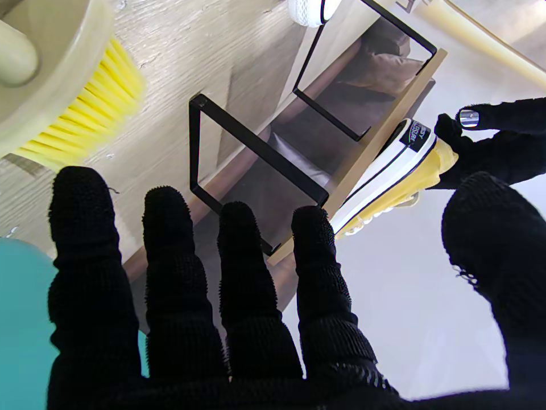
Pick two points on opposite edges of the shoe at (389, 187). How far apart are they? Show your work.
Physical span: about 14.8 cm
Edges: (348, 235), (434, 135)
Span in the image = sqrt((434 - 348)^2 + (235 - 135)^2) = 132 px
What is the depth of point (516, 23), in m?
0.84
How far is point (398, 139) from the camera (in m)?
0.29
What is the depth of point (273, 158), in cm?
27.5
